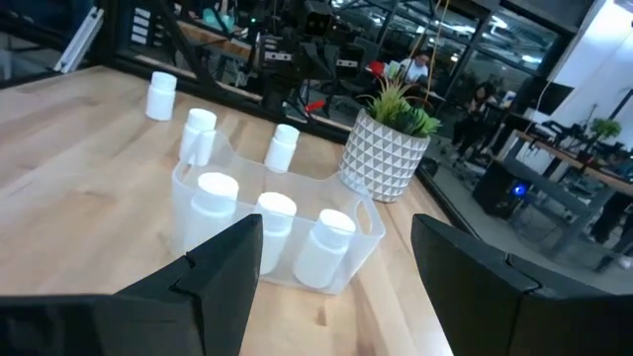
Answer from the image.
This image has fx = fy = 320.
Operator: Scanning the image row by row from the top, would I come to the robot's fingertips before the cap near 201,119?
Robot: No.
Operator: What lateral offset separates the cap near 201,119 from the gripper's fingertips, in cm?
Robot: 15.7cm to the left.
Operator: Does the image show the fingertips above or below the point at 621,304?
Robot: Above.
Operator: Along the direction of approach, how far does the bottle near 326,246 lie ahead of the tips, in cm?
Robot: 15.3cm.
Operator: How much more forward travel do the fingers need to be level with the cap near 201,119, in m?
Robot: 0.322m.
